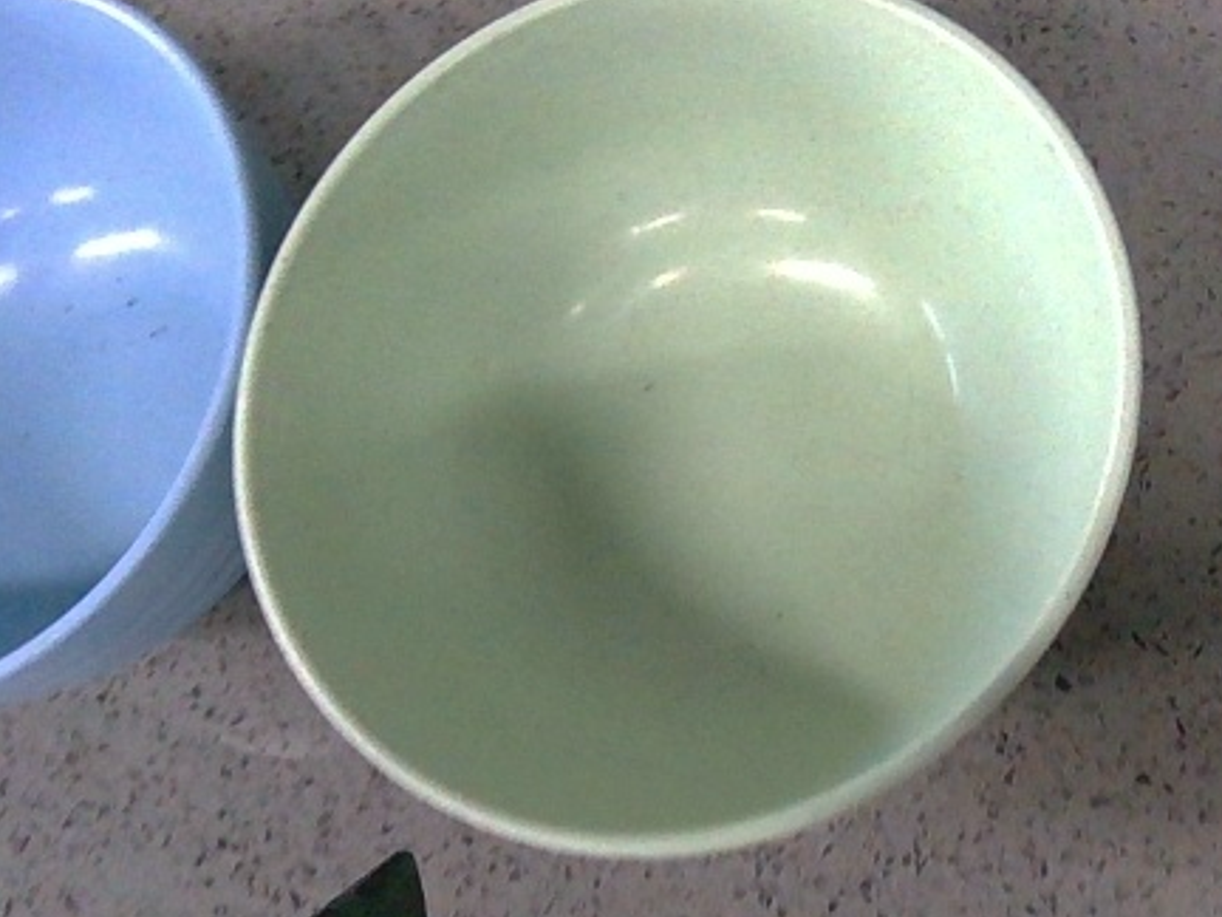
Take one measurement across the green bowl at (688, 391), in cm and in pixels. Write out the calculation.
Real size ≈ 13.1 cm
Opposite edges: (239, 408), (1135, 408)
Apparent size = 1135 - 239 = 896 px
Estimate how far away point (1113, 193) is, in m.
0.21
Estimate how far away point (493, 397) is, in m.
0.21
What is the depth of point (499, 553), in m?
0.21
